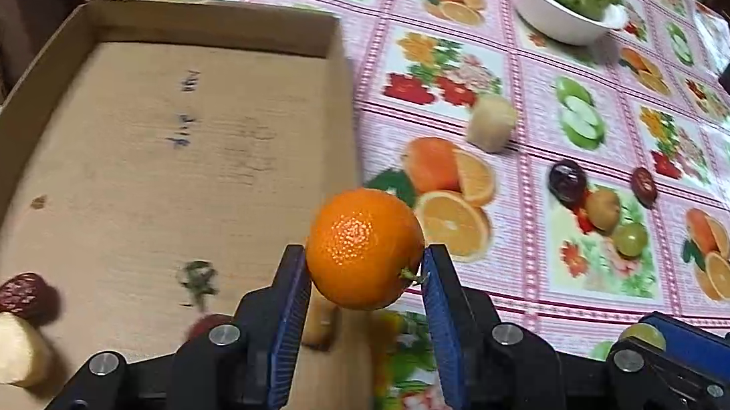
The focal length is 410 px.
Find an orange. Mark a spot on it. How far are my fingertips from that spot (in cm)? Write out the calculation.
Where the fingertips would meet: pixel (364, 258), depth ≈ 13.1 cm
Orange: pixel (366, 247), depth ≈ 10.5 cm
Forward = object depth − fingertip depth = 10.5 − 13.1 = -2.6 cm
Right of the fingertips ≈ 0.1 cm
Down from the fingertips ≈ -1.0 cm
Straight-line distance = √(forward² + right² + down²) = √((-2.6)² + 0.1² + (-1.0)²) = 2.8 cm
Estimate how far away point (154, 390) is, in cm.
6.5
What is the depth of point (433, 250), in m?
0.115
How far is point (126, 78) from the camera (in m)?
0.252
